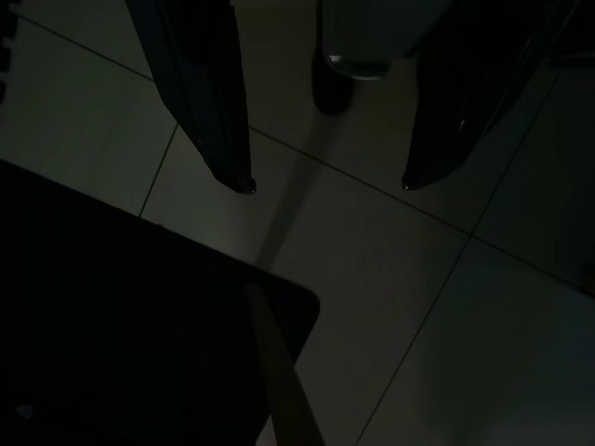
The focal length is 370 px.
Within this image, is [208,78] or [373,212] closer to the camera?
[208,78]

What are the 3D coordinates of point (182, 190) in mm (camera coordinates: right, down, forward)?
(-212, -70, 685)

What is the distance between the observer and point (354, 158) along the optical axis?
68.3 centimetres

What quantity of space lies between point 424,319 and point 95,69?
30.69 inches

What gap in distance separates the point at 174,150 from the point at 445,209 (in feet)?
1.705

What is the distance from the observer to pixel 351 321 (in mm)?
759

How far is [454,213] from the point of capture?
2.348 feet

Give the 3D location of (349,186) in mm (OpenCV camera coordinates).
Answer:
(96, -78, 694)

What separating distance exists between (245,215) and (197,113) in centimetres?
62.3

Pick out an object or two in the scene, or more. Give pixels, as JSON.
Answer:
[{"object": "black mat", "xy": [112, 325]}]

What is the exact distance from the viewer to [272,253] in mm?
716

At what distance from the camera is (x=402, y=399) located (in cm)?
81.6

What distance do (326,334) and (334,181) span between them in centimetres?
31.4

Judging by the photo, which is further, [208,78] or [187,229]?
[187,229]

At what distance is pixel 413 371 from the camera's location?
31.52 inches

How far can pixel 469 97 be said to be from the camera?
75 millimetres

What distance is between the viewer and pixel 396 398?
814 millimetres
